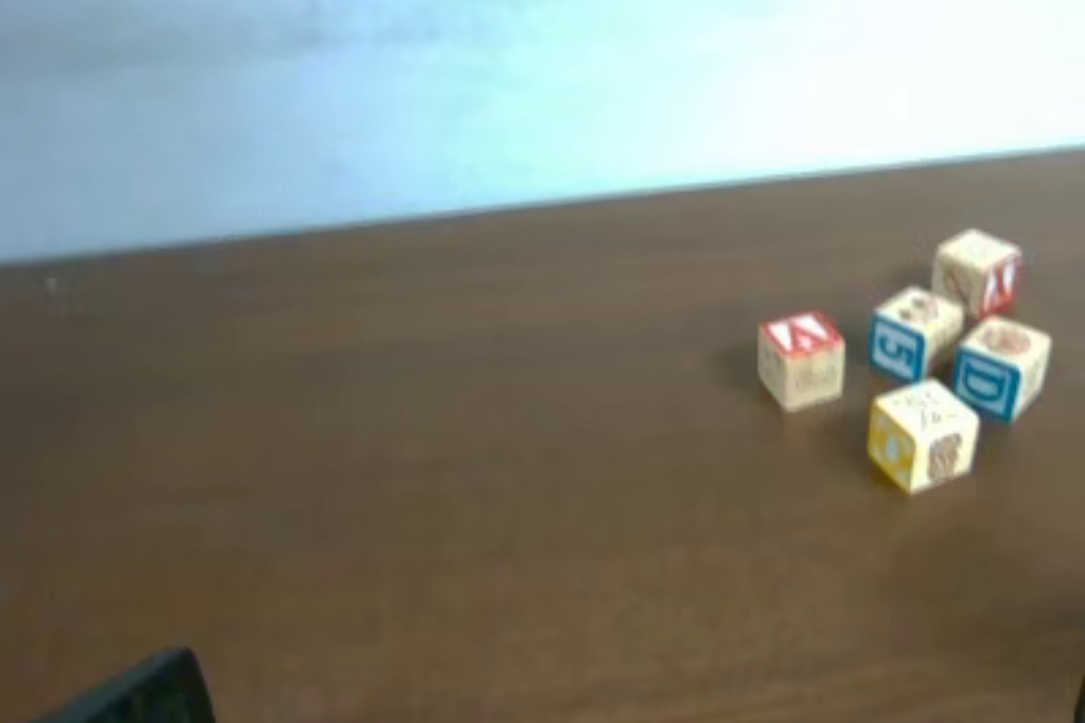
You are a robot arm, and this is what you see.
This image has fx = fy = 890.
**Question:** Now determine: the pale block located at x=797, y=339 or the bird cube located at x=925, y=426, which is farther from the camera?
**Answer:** the pale block

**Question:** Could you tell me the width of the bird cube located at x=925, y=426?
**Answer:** 1.8 in

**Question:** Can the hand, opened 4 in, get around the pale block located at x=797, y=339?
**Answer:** yes

